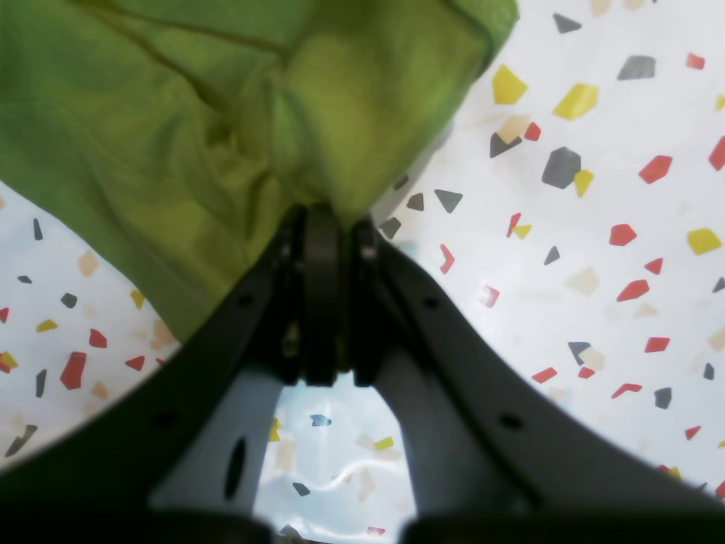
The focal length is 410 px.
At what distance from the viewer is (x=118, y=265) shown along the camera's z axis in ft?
0.532

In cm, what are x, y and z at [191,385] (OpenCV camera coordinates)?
(-2.7, 1.8, 6.2)

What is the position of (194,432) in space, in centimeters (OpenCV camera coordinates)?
(-2.2, 2.1, 5.4)

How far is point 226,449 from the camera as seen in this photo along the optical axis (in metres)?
0.065

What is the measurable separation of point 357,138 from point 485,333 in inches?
3.93

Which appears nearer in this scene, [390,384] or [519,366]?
[390,384]

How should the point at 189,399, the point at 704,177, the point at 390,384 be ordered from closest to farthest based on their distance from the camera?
the point at 189,399, the point at 390,384, the point at 704,177

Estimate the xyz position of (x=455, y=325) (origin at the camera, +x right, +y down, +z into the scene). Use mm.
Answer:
(17, 10, 79)

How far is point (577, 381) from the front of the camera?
18.5 cm

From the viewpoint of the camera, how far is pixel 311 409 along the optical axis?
18.8cm

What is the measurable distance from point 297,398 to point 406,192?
10.3cm

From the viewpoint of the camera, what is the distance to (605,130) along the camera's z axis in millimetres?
155

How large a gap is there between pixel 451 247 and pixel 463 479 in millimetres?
114

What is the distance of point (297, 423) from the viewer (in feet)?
0.623

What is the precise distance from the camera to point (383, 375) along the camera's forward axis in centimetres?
9.9

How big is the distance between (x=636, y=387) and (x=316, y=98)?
0.178 meters

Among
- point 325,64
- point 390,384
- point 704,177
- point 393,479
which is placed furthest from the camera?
point 393,479

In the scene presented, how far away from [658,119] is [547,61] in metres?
0.046

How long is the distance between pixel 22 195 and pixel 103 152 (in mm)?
46

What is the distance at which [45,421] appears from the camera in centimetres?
18.9

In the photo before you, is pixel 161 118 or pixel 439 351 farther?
pixel 161 118

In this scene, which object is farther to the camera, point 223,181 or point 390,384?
point 223,181

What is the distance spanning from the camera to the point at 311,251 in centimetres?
9.2
